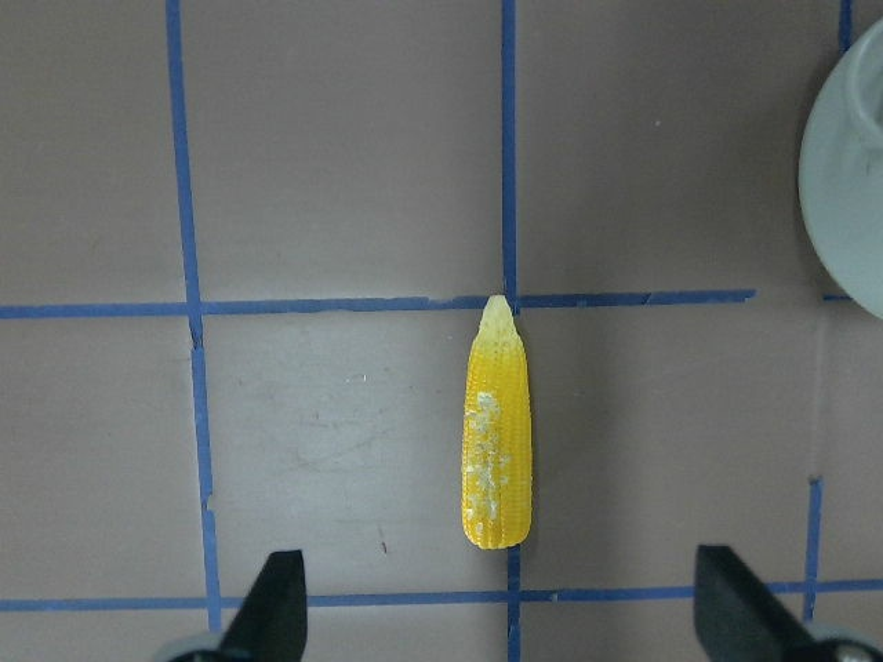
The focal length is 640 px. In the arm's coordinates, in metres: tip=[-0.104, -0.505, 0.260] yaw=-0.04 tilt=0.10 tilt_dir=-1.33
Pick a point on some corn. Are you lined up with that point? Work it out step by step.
Corn: pixel (497, 440)
Spot straight below the gripper: (453, 342)
Offset right in the image ≈ 0.026 m
Offset up in the image ≈ -0.059 m
Image right, in the arm's axes = (cos(yaw), sin(yaw)) = (cos(-0.04), sin(-0.04)) = (0.999, -0.040)
Image up, in the arm's axes = (-sin(yaw), cos(yaw)) = (0.040, 0.999)
Move = offset right × image right + offset up × image up = 0.026 × (0.999, -0.040) + (-0.059) × (0.040, 0.999) = (0.024, -0.060) m
New position = tip + move = (-0.104, -0.505) + (0.024, -0.060) = (-0.080, -0.565) m
Length of the move = √(0.024² + (-0.060)²) = 0.065 m
Lined up (within 0.02 m)? 0.065 ≥ 0.02, so no
